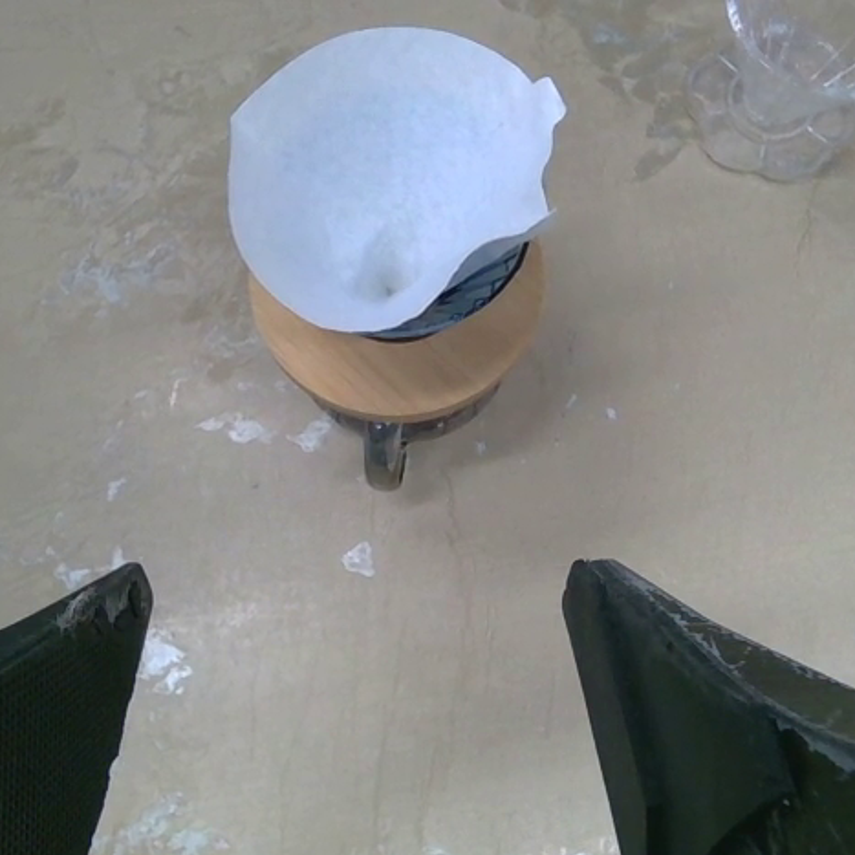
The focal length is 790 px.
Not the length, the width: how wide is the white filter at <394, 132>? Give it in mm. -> My estimate is 111 mm.
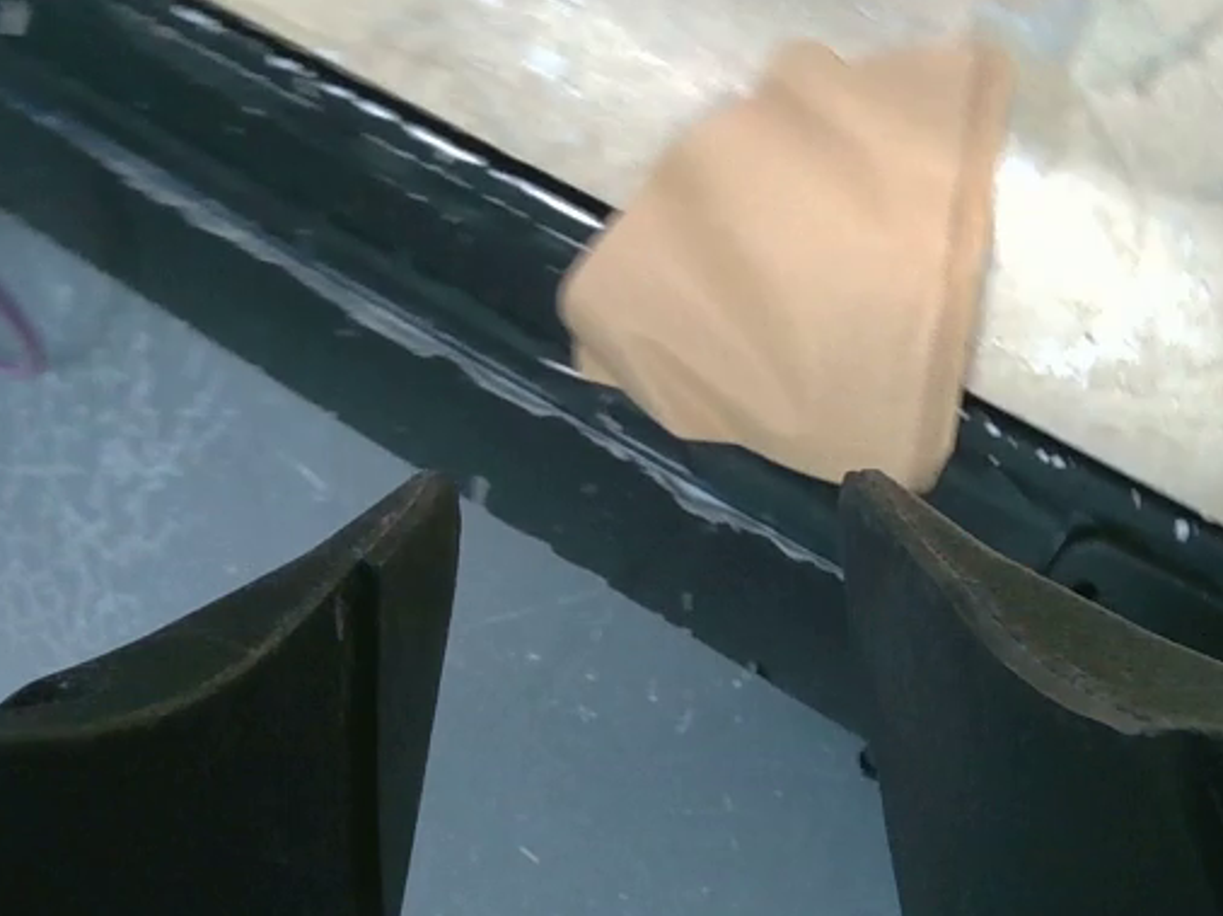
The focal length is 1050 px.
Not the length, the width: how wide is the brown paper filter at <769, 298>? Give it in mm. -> My estimate is 96 mm.
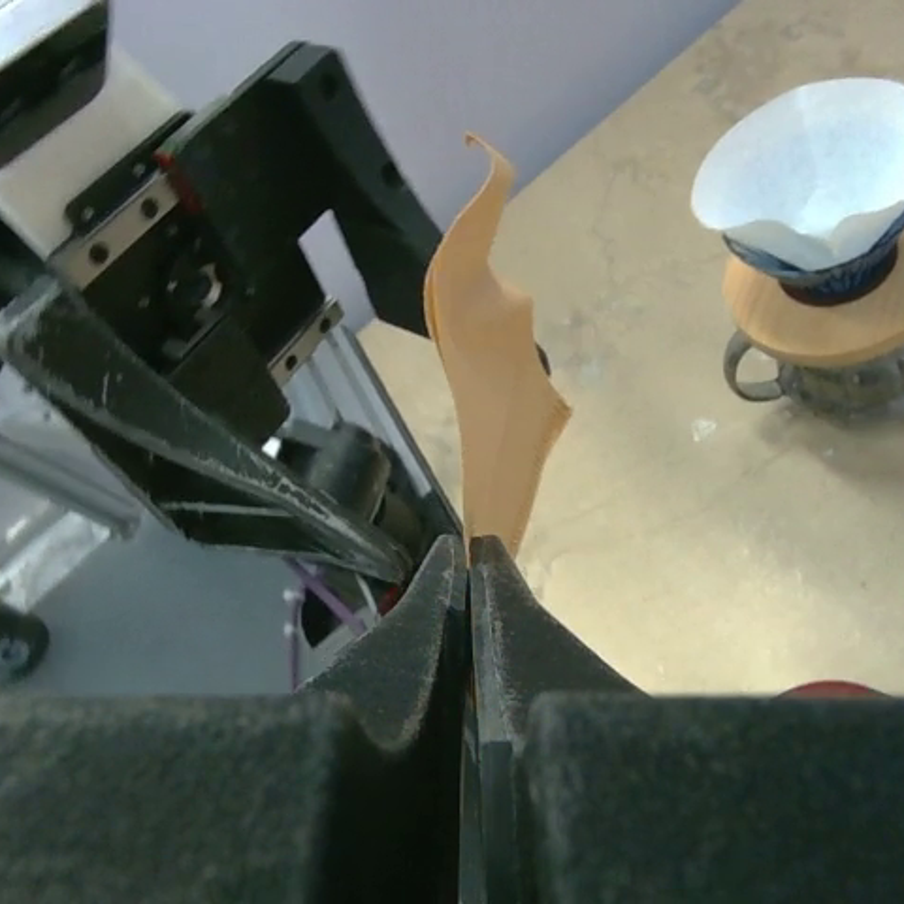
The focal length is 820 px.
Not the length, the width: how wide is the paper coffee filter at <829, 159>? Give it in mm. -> My estimate is 102 mm.
